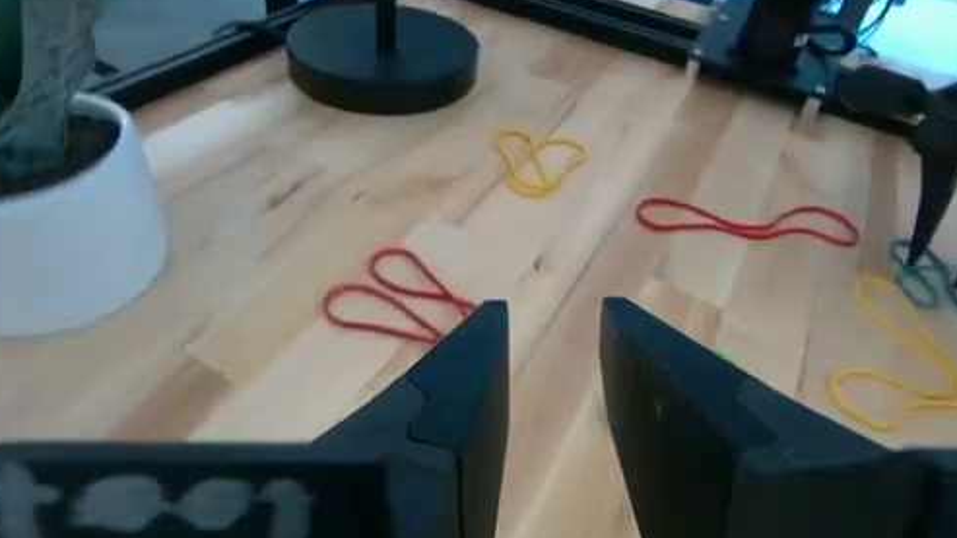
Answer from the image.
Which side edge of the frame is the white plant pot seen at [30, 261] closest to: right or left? Left
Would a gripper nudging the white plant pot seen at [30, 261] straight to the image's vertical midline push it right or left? Right
